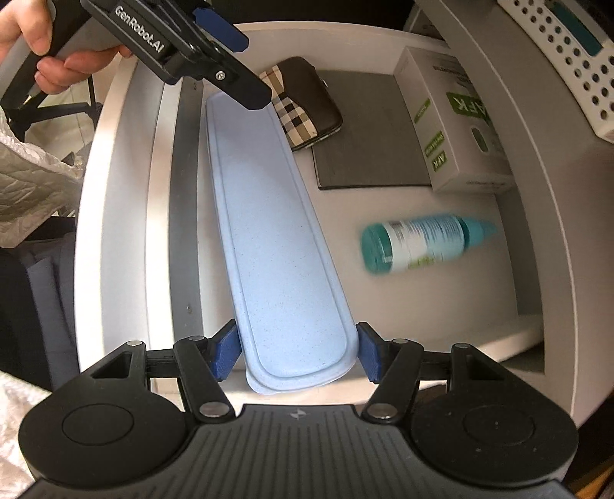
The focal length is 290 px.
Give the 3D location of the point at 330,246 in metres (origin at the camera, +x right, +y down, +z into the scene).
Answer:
(0.021, -0.013, 0.234)

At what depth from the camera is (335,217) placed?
0.239 meters

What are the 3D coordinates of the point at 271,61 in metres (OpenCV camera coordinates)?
(-0.036, -0.208, 0.245)

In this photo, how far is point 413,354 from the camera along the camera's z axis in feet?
0.273

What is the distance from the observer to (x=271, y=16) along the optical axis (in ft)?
0.706

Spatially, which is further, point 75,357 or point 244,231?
point 75,357

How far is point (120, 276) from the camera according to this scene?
0.127m

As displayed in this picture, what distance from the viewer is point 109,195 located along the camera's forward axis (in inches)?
4.67

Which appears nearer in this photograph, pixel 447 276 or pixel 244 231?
pixel 244 231

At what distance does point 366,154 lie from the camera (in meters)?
0.249

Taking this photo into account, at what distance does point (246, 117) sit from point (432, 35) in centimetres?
25.5

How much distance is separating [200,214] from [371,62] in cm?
24.4

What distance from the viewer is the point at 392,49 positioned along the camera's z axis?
9.34 inches

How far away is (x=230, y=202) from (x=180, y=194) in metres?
0.069

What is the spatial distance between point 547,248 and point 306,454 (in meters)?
0.155

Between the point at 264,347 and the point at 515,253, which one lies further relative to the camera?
the point at 515,253

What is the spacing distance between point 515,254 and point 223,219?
0.287 m

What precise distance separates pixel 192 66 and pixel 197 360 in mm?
123

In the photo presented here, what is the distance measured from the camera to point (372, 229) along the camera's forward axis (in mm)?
223

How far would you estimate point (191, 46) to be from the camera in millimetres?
94

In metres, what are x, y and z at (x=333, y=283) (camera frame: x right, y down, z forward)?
(0.013, 0.010, 0.134)
